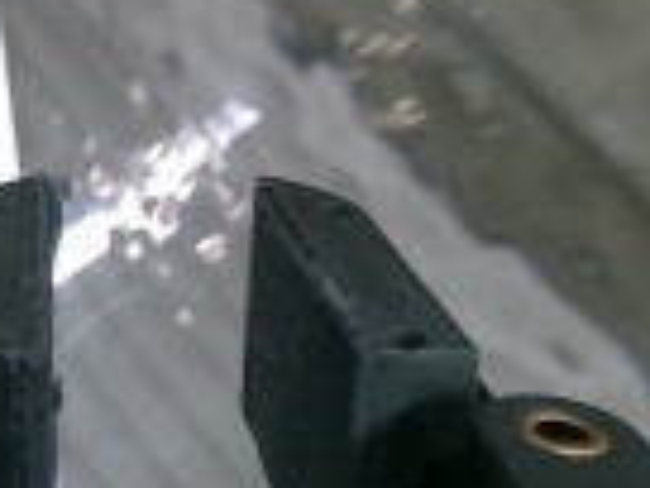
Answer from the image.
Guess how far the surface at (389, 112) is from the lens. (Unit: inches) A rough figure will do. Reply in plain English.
9 inches from the camera.
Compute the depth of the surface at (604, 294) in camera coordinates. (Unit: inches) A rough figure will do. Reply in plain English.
Around 9 inches.
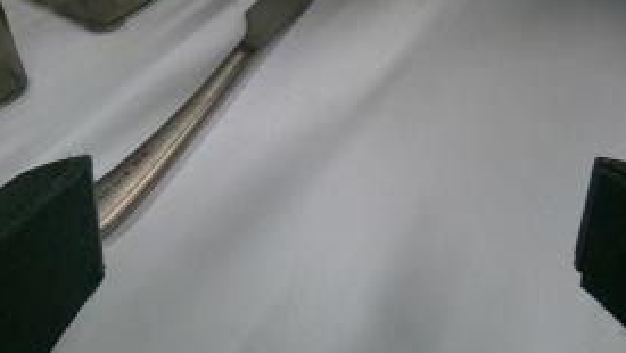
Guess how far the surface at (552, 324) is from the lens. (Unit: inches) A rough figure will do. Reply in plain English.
6 inches from the camera.
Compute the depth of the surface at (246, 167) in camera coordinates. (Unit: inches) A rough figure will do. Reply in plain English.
Around 7 inches.
